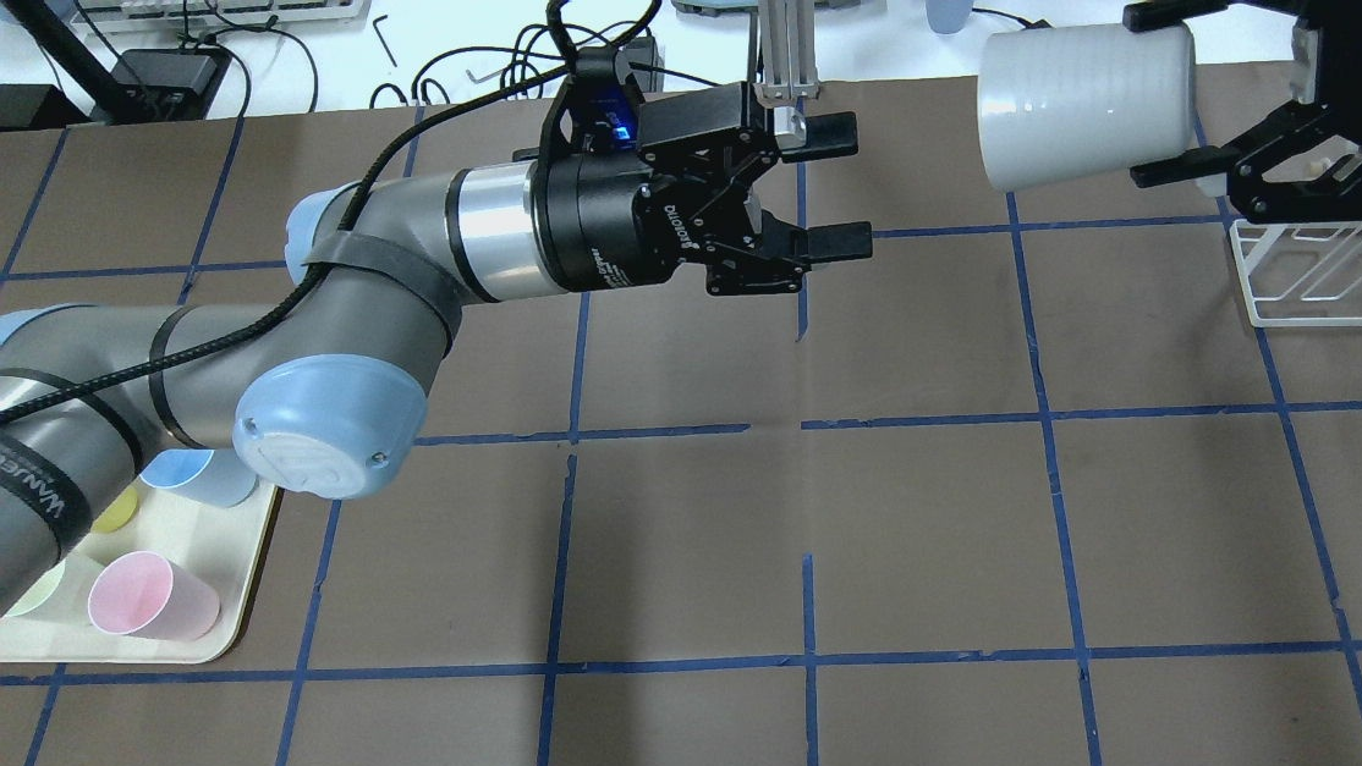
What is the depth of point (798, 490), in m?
0.855
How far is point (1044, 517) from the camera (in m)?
0.831
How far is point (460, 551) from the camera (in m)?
0.849
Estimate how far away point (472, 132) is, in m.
1.084
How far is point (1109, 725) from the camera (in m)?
0.747
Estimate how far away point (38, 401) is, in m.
0.378
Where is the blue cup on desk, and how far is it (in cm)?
(946, 17), 118.9 cm
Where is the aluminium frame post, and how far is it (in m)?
(789, 33), 0.978 m
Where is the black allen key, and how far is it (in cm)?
(375, 23), 129.0 cm
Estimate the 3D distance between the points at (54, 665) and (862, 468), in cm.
80.5
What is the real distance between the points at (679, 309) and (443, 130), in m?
0.428
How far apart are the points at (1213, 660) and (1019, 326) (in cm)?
37.8
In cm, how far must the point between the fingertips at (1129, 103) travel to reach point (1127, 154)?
2.4
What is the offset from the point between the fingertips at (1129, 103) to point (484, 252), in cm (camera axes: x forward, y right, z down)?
7.8, -31.5, 4.9
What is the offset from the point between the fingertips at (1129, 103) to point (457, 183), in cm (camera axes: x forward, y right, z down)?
8.0, -33.0, 1.2
